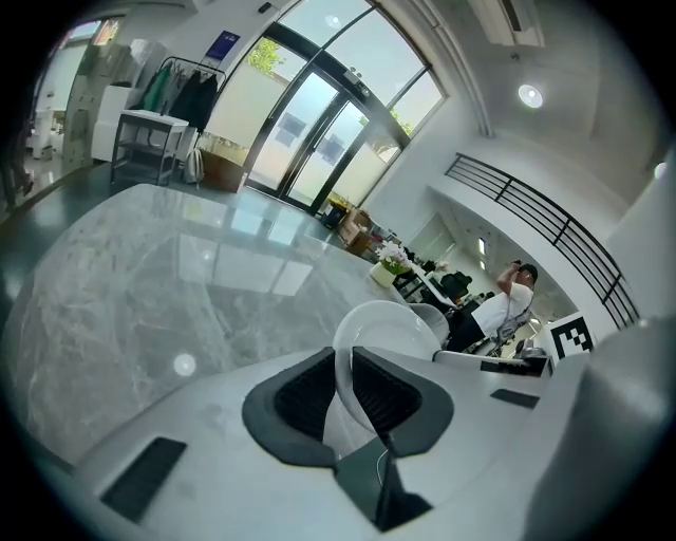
From the lens, the surface at <255, 134> is about 195 cm away.
By my estimate, the surface at <308, 153> is 253 cm from the camera.
The camera is separated from the surface at <456, 153> by 316 cm.
The surface at <435, 156> appears at a camera distance of 310 cm.
Of the surface at <246, 329> and the surface at <323, 213>, nearest the camera position is the surface at <246, 329>.
The vector from the surface at <456, 153> to the surface at <334, 228> has a length of 398 cm.
